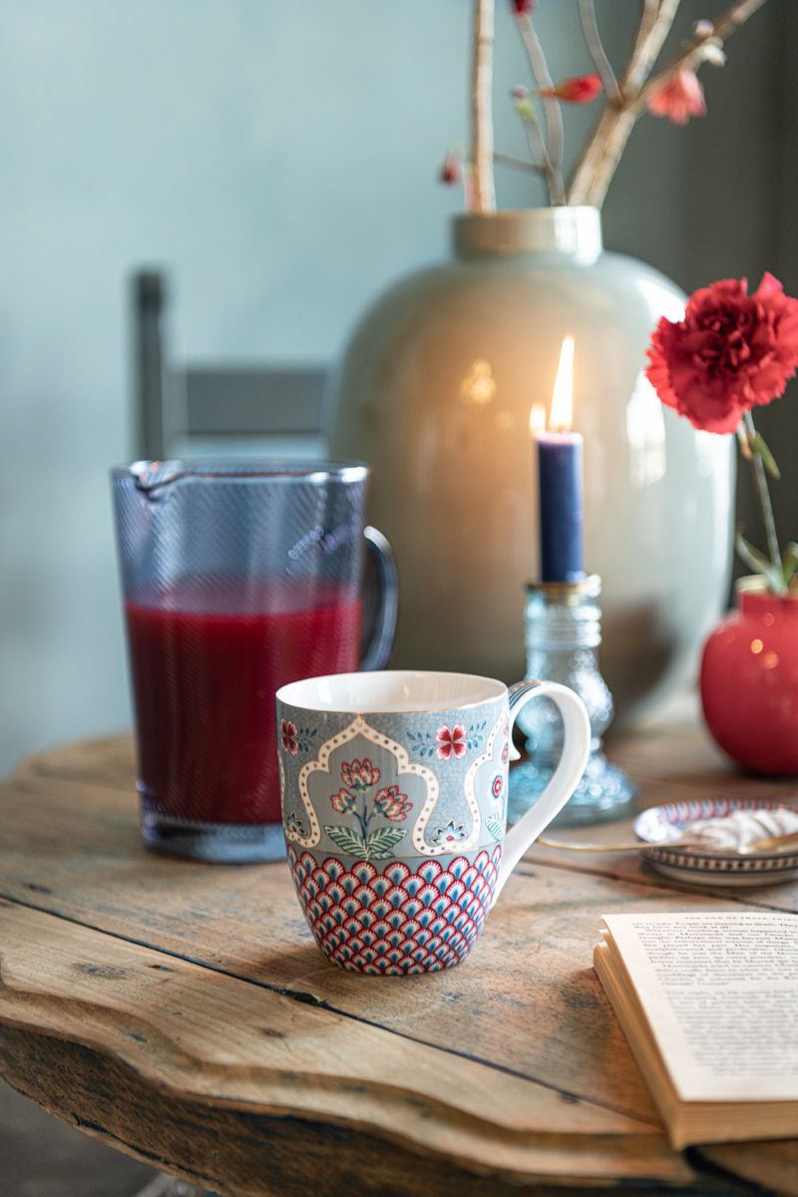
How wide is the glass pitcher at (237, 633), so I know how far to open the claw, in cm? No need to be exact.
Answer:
12
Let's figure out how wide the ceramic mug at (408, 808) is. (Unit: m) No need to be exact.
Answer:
0.10
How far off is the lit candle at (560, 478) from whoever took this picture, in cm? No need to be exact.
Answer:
98
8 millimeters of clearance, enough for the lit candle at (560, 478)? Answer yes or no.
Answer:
No
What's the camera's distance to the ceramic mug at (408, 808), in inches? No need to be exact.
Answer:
31
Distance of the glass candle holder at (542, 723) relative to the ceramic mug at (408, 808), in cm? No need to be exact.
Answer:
22
